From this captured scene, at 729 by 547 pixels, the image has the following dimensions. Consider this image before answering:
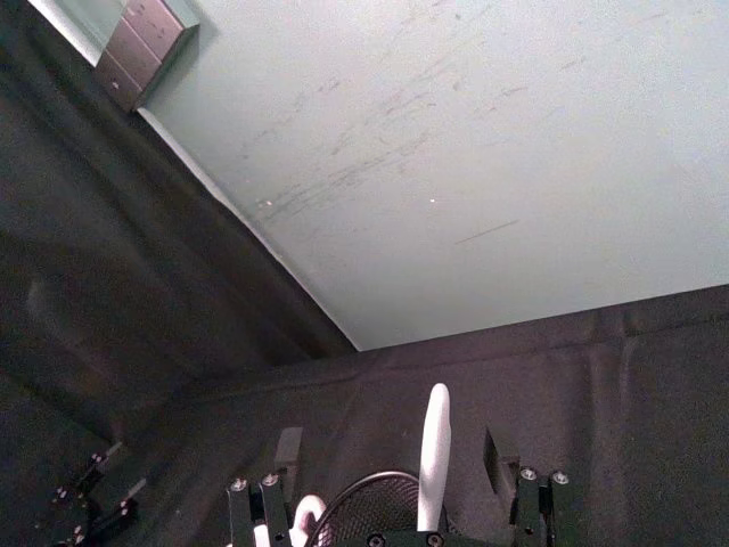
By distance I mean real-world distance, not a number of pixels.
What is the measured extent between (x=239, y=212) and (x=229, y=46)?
1.161 feet

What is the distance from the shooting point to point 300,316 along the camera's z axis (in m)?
1.032

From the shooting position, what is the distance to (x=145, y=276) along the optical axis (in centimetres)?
92.0

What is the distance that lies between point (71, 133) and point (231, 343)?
0.524 m

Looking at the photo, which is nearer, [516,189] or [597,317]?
[597,317]

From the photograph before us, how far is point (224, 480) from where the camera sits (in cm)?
55.0

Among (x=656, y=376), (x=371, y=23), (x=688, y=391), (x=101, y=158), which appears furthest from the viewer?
(x=101, y=158)

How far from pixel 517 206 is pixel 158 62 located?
25.37 inches

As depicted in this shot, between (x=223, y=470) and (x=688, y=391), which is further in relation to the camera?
(x=223, y=470)

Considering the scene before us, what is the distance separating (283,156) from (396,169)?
0.227 m

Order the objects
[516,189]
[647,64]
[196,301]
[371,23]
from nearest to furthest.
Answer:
[647,64]
[371,23]
[516,189]
[196,301]

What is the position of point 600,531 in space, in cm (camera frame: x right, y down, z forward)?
(13.8, 15.0, 25.9)

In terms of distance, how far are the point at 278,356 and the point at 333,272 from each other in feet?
0.806

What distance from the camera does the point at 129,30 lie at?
732 millimetres

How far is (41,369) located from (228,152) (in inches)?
20.99

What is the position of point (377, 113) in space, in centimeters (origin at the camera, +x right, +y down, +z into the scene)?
(2.2, -25.2, 69.9)

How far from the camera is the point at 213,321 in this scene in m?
0.991

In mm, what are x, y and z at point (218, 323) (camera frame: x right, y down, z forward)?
(-323, 108, 995)

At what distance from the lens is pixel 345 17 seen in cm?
62.3

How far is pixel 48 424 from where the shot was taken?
0.814 metres

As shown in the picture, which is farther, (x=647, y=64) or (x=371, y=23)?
(x=371, y=23)

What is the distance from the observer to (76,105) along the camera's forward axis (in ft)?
2.776

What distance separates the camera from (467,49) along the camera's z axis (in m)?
0.587
